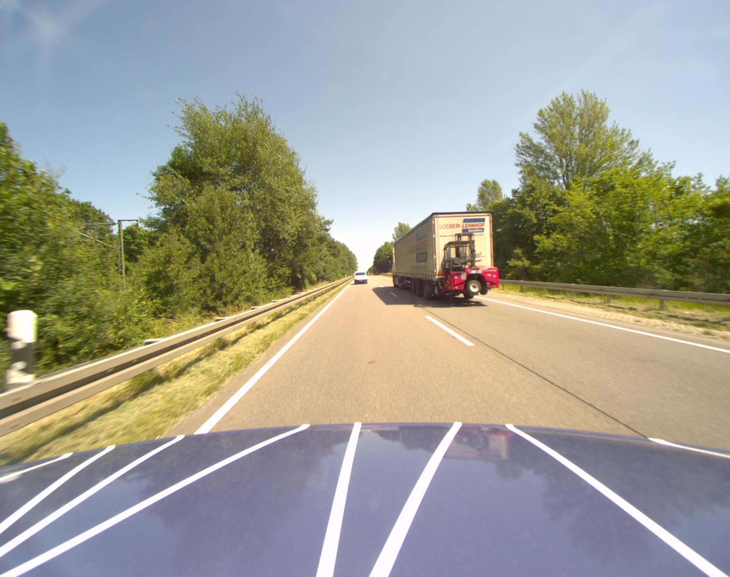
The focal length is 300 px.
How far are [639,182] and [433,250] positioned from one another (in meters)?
11.7

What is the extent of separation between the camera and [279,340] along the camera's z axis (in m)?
7.59

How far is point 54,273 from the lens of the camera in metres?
4.80

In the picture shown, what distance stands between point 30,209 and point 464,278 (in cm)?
1111

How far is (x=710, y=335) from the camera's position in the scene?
7801 mm

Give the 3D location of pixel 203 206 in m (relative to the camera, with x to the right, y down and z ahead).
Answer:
(-7.42, -3.78, 13.22)

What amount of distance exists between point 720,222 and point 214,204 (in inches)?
885

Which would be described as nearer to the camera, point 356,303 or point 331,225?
point 356,303

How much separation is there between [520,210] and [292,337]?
2763 cm

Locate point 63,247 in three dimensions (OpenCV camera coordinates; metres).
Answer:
(-5.01, -0.69, 4.76)

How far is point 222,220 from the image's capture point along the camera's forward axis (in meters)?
13.5

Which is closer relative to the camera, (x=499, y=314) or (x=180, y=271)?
(x=180, y=271)

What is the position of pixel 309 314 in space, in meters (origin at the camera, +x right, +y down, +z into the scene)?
(-2.28, 1.05, 11.99)

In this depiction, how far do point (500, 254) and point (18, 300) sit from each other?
40.5 feet

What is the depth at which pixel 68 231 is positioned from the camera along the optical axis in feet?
16.2

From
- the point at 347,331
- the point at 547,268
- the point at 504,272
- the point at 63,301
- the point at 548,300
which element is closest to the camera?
the point at 63,301

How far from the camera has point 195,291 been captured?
12.2 m

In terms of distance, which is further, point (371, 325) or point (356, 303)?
point (356, 303)

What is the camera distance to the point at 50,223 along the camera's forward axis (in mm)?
4772

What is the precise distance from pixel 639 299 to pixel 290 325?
12.1 m

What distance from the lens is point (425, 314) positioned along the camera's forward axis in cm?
1107

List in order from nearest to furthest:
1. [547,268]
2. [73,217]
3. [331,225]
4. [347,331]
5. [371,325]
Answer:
[73,217] < [347,331] < [371,325] < [547,268] < [331,225]

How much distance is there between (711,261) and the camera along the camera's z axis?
519 inches
